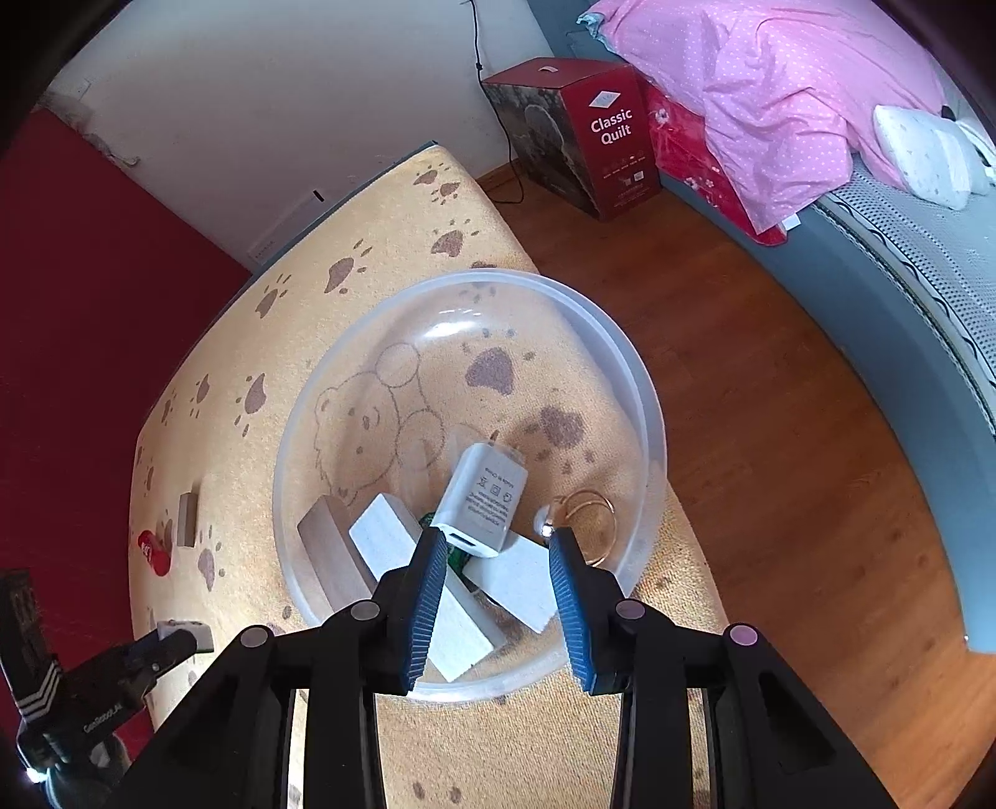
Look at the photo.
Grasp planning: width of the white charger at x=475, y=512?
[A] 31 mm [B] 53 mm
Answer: A
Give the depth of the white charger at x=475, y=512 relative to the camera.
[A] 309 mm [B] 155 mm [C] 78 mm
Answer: B
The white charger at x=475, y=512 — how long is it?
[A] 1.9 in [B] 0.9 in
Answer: A
